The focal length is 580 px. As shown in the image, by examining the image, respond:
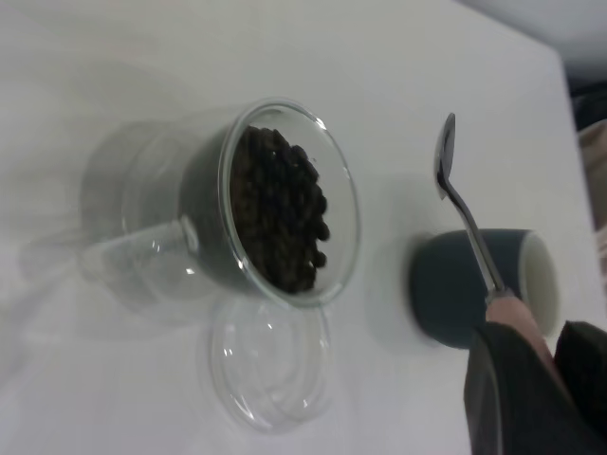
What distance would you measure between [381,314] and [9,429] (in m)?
0.27

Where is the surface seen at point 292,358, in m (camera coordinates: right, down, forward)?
(-0.010, 0.075, 0.349)

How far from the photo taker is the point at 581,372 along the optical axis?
0.344 feet

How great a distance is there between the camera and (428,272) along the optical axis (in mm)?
449

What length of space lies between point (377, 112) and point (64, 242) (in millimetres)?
290

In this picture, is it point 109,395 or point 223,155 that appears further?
point 109,395

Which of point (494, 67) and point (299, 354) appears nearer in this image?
point (299, 354)

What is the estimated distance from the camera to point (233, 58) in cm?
34.8

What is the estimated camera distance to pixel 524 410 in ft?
0.30

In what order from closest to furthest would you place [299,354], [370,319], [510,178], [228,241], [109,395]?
[228,241]
[109,395]
[299,354]
[370,319]
[510,178]

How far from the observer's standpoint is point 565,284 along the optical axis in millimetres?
777

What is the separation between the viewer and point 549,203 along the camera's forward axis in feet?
2.56

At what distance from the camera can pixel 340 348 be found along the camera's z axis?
38.8 cm

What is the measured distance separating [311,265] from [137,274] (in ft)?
0.28

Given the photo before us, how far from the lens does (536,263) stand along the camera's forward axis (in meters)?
0.45

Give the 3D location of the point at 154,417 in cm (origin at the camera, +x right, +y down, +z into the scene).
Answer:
(-7.2, 8.5, 27.2)

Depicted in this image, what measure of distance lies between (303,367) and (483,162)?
36.2 cm
